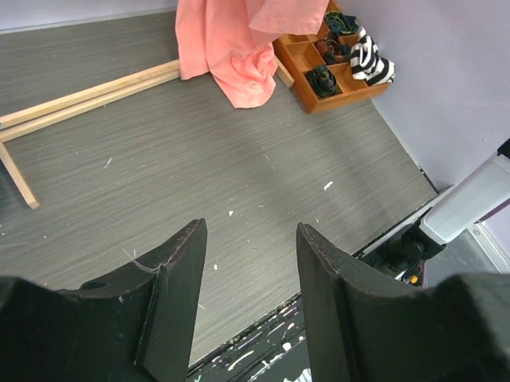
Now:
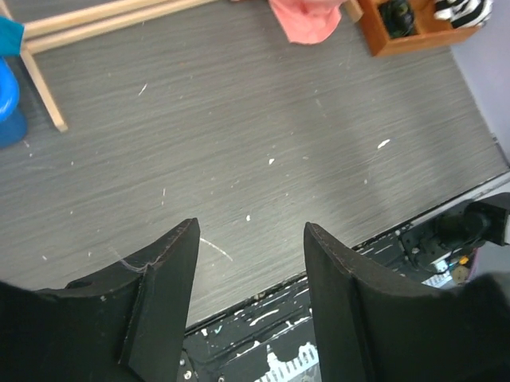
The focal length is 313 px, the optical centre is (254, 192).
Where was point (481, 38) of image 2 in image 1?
[393, 91]
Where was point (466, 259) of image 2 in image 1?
[416, 277]
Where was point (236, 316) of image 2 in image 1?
[214, 363]
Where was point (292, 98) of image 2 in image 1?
[243, 155]
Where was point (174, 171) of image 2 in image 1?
[143, 232]
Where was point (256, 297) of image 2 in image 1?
[231, 341]
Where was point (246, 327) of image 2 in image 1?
[224, 373]
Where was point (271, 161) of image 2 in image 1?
[230, 212]
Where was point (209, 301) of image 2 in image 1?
hidden
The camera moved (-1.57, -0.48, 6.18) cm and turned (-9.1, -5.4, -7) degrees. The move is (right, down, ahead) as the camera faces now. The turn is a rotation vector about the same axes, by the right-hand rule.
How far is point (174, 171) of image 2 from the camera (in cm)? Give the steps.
In image 1: (143, 232)
Lens distortion: small
Corrected for the turn = (143, 232) rotated by (9.1, 5.4, 7) degrees = (175, 170)
Disparity in x = 175 − 174 = 1 px, too small to triangulate
Depth ≈ 49.4 cm
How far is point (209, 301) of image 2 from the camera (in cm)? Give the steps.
In image 1: hidden, so can't triangulate
Depth ≈ 46.9 cm
